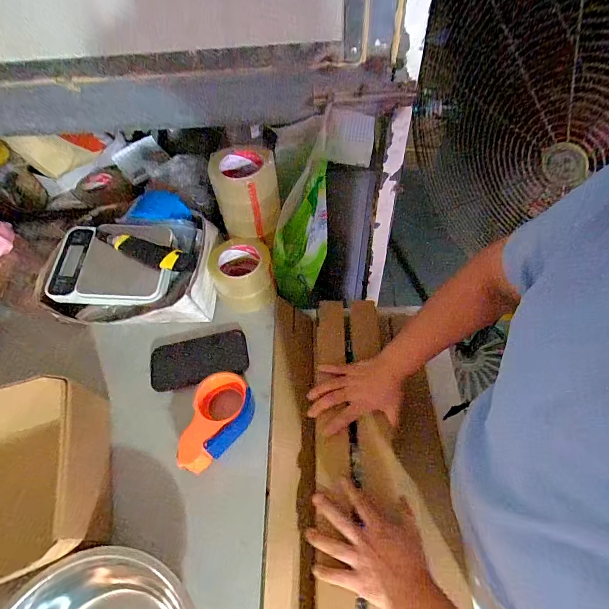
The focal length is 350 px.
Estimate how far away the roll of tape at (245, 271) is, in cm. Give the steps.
Edges: (241, 239), (241, 312)
Physical size across the line of sight ≈ 13.7 cm
Size in the image = 312 - 239 = 73 px
Distance = focal length × physical size / size in the image = 350 × 13.7 / 73 = 65.7 cm
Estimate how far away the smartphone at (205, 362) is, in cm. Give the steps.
Edges: (150, 372), (247, 349)
Physical size across the line of sight ≈ 17.4 cm
Size in the image = √((247 - 150)² + (372 - 349)²) = 100 px
Distance = focal length × physical size / size in the image = 350 × 17.4 / 100 = 60.9 cm
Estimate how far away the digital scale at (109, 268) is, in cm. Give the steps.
Edges: (49, 272), (174, 272)
Physical size across the line of sight ≈ 21.9 cm
Size in the image = 174 - 49 = 125 px
Distance = focal length × physical size / size in the image = 350 × 21.9 / 125 = 61.3 cm
